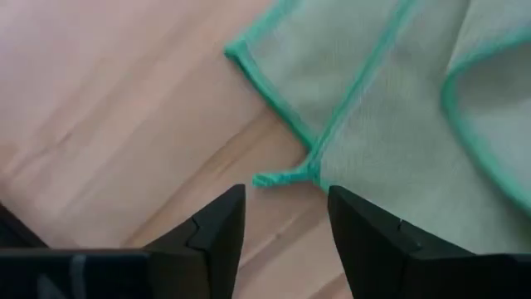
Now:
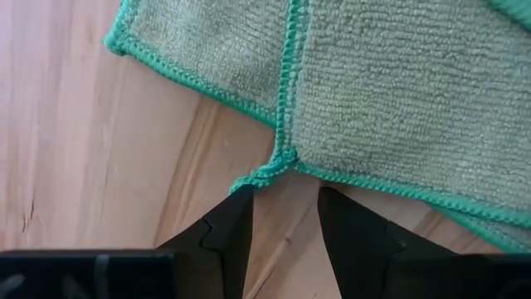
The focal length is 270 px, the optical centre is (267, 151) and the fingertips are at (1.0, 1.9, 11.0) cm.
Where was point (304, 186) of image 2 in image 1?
[307, 197]
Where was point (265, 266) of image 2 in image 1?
[252, 252]
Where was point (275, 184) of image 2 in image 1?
[286, 191]
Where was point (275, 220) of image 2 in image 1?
[271, 219]
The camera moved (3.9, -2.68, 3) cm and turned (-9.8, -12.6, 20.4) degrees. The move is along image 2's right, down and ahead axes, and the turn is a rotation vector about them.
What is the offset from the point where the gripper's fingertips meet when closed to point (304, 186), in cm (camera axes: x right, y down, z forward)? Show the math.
Same point in image 1: (307, 197)
Lens distortion: small
With the camera's turn undone = (307, 197) rotated by (9.8, 12.6, -20.4) degrees = (375, 124)
Parallax in x = 375 - 304 = 71 px
Pixels from centre = 375 - 267 = 108 px
Depth = (focal length * move right - pixels from centre * move ahead) / parallax = (270 * 3.9 - 108 * 3) / 71 = (1053 - 324) / 71 = 729 / 71 = 10.3 cm
Right of the camera = (x - centre x) * depth / focal length = (304 - 267) * 10.3 / 270 = 1.4 cm
Down from the camera = (y - centre y) * depth / focal length = (186 - 151) * 10.3 / 270 = 1.3 cm
From the fingertips = (right, down, depth) - fingertips = (1.4, 1.3, 10.3) - (1.0, 1.9, 11.0) = (0.4, -0.6, -0.7) cm
Is that point where the fingertips would close? yes
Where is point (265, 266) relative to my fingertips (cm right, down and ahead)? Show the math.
Same point in image 1: (252, 252)
Lens distortion: small
With the camera's turn undone = (252, 252) rotated by (9.8, 12.6, -20.4) degrees = (338, 193)
Parallax in x = 338 - 265 = 73 px
Pixels from centre = 338 - 267 = 71 px
Depth = (focal length * move right - pixels from centre * move ahead) / parallax = (270 * 3.9 - 71 * 3) / 73 = (1053 - 213) / 73 = 840 / 73 = 11.5 cm
Right of the camera = (x - centre x) * depth / focal length = (265 - 267) * 11.5 / 270 = -0.1 cm
Down from the camera = (y - centre y) * depth / focal length = (266 - 151) * 11.5 / 270 = 4.9 cm
From the fingertips = (right, down, depth) - fingertips = (-0.1, 4.9, 11.5) - (1.0, 1.9, 11.0) = (-1.1, 3.0, 0.5) cm
Is that point where the fingertips would close? no
